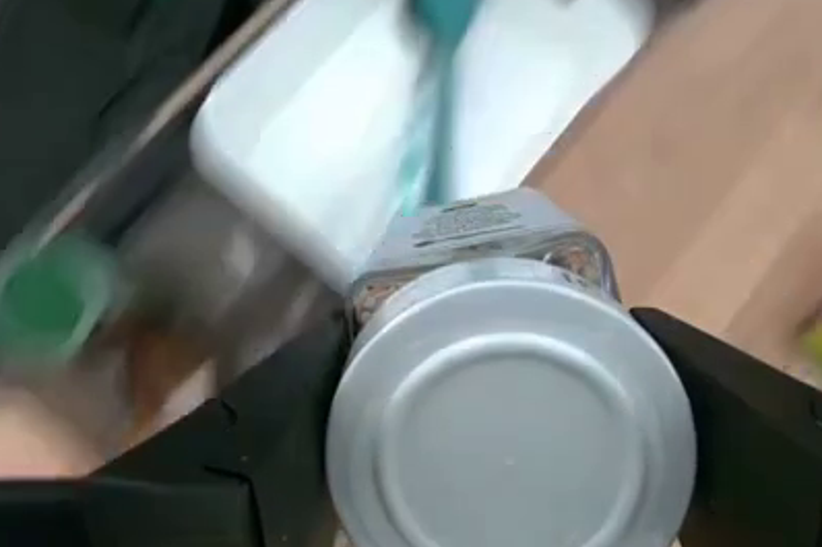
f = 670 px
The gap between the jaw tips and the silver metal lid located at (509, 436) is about 3.6 cm.
